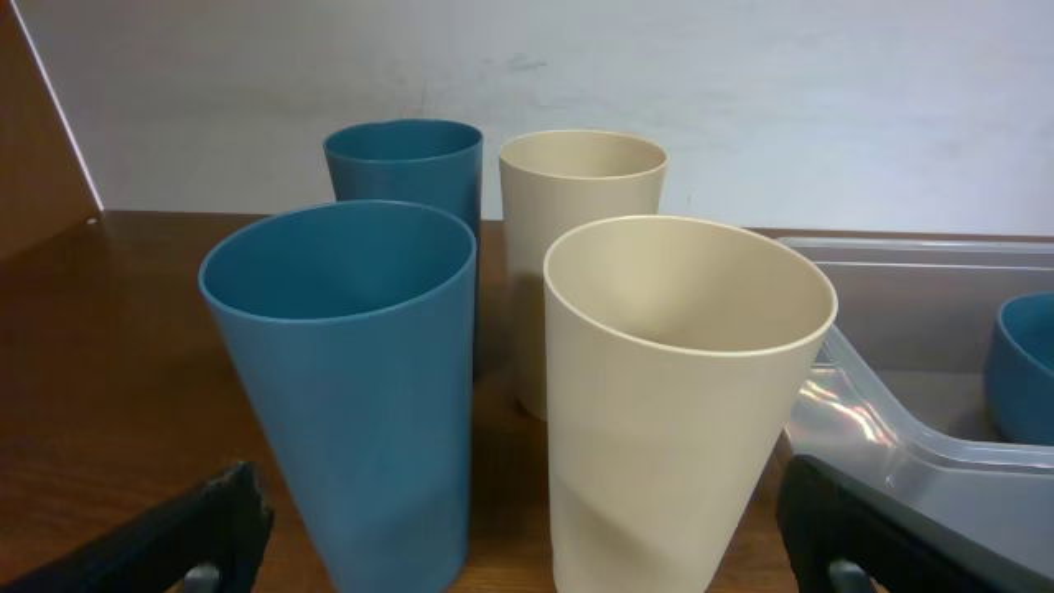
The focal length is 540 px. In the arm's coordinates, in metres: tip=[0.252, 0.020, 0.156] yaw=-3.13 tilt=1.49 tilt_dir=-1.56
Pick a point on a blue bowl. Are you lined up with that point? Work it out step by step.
Blue bowl: pixel (1018, 368)
Spot straight below the gripper: below the picture
Error right in the picture ~ 0.276 m
Error up in the picture ~ 0.173 m
Picture right, in the arm's axes = (cos(yaw), sin(yaw)) = (cos(-3.13), sin(-3.13)) = (-1.000, -0.012)
Picture up, in the arm's axes = (-sin(yaw), cos(yaw)) = (0.012, -1.000)
Move = error right * picture right + error up * picture up = 0.276 * (-1.000, -0.012) + 0.173 * (0.012, -1.000) = (-0.274, -0.176) m
Goal = tip + move = (0.252, 0.020) + (-0.274, -0.176) = (-0.022, -0.156) m
Length of the move = sqrt((-0.274)**2 + (-0.176)**2) = 0.326 m
Lined up (within 0.02 m)? 0.326 >= 0.02, so no
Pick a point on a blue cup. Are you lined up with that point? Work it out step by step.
Blue cup: pixel (338, 294)
Spot straight below the gripper: below the picture
Error right in the picture ~ -0.081 m
Error up in the picture ~ 0.135 m
Picture right, in the arm's axes = (cos(yaw), sin(yaw)) = (cos(-3.13), sin(-3.13)) = (-1.000, -0.012)
Picture up, in the arm's axes = (-sin(yaw), cos(yaw)) = (0.012, -1.000)
Move = error right * picture right + error up * picture up = -0.081 * (-1.000, -0.012) + 0.135 * (0.012, -1.000) = (0.083, -0.134) m
Goal = tip + move = (0.252, 0.020) + (0.083, -0.134) = (0.335, -0.114) m
Length of the move = sqrt(0.083**2 + (-0.134)**2) = 0.158 m
Lined up (within 0.02 m)? 0.158 >= 0.02, so no
